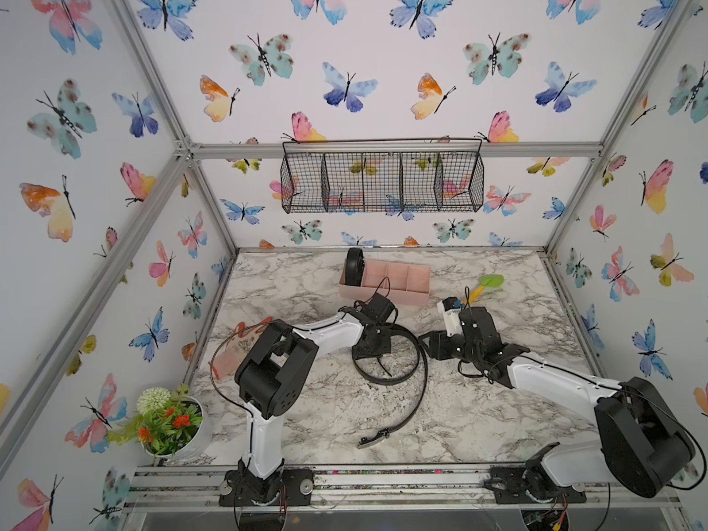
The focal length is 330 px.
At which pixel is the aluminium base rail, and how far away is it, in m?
(443, 486), 0.766 m
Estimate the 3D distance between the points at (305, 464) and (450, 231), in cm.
88.7
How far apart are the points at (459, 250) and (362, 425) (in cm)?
71.8
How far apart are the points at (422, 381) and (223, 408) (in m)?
0.531
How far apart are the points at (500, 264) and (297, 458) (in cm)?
88.8
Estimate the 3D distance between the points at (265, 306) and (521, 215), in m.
0.923
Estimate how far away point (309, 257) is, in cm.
121.4
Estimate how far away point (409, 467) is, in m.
0.785
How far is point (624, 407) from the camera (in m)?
0.479
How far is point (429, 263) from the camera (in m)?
1.197
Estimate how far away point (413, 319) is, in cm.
104.3
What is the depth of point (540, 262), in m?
1.201
